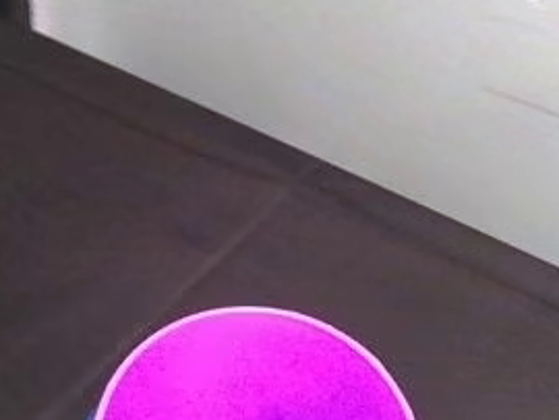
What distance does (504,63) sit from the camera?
0.74 metres

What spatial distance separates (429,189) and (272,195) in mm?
360

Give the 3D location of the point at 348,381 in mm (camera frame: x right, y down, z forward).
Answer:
(14, 34, 163)

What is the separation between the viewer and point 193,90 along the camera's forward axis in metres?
0.96

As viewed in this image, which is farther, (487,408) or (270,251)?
(270,251)

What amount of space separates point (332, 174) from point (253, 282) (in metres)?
0.12

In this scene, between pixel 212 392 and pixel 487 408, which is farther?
pixel 487 408

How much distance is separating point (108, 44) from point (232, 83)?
18.8 centimetres

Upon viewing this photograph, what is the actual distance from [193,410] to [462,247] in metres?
0.36

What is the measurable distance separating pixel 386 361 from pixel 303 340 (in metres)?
0.27

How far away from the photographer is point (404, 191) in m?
0.86

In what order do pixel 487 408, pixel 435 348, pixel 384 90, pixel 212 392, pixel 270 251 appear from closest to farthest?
pixel 212 392 < pixel 487 408 < pixel 435 348 < pixel 270 251 < pixel 384 90

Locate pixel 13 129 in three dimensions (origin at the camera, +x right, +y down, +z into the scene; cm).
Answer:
(-18.1, -5.5, 54.4)

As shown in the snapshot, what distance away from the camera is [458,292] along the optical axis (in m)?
0.47

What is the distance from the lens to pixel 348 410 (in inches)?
6.51

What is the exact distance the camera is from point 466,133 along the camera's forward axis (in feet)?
2.61

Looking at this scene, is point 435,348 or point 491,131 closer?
point 435,348

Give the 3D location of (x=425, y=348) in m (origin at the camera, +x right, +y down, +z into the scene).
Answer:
(0.076, 0.074, 0.436)

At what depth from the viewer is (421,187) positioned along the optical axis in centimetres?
85.1

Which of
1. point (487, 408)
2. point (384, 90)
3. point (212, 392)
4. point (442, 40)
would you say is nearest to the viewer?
point (212, 392)

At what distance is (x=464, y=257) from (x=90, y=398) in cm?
23.9

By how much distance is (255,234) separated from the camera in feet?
1.61

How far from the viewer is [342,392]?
16.5 centimetres
